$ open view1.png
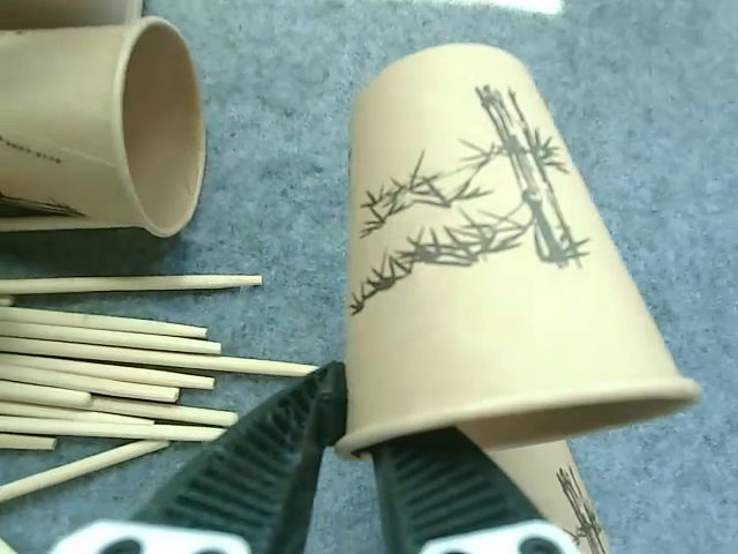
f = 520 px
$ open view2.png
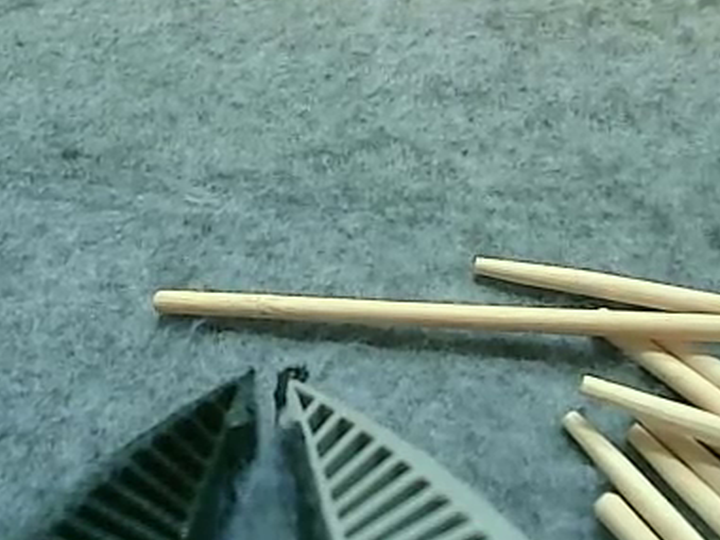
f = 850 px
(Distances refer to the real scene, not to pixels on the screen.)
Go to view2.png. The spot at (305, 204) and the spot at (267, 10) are 6.9 centimetres apart.
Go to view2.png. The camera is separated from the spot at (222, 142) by 22.4 centimetres.
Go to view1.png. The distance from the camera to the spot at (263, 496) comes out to 8.5 centimetres.
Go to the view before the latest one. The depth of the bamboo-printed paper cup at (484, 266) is 9.7 centimetres.
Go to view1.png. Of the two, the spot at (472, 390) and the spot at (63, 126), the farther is the spot at (63, 126).
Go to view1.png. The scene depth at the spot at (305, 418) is 10.6 centimetres.
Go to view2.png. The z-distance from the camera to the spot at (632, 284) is 18.8 centimetres.
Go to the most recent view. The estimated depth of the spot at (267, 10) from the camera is 24.5 centimetres.
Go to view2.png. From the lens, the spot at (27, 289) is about 20.9 centimetres away.
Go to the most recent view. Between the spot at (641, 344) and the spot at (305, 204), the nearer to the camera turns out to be the spot at (641, 344).
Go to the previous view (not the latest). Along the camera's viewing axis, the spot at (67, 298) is 20.6 centimetres out.
